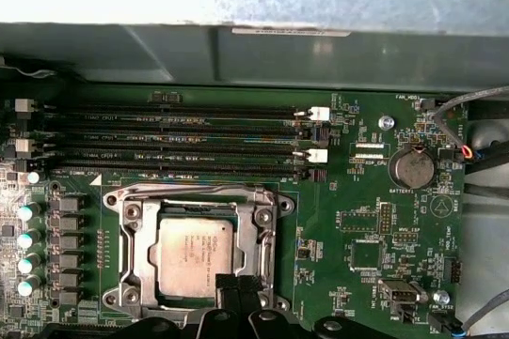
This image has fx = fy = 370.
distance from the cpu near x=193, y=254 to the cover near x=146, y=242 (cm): 2.6
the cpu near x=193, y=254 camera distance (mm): 196
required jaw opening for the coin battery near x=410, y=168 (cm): 2.3
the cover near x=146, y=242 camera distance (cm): 19.7
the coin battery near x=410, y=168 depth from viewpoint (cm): 19.3
